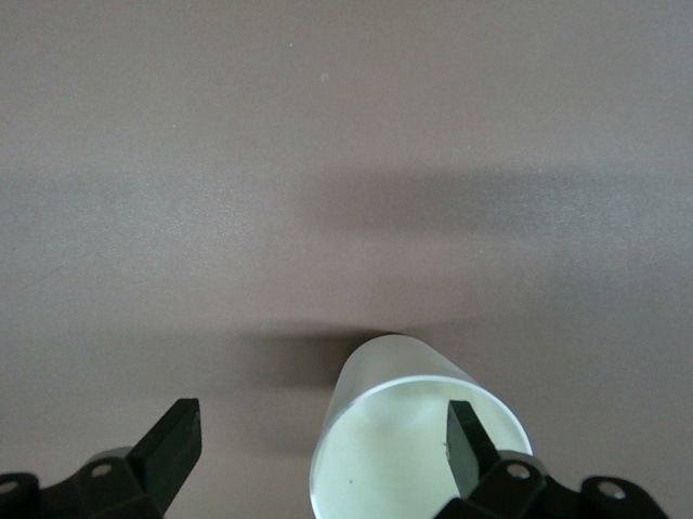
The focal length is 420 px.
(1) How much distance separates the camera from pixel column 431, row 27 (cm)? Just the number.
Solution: 20.2
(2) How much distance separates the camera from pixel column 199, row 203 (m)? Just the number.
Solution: 0.210
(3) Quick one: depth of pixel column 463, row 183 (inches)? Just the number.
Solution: 8.3
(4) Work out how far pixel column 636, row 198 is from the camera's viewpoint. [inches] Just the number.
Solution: 8.5
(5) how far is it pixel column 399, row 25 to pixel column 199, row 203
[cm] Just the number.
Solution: 13.1
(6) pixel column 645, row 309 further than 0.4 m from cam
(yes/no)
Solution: No
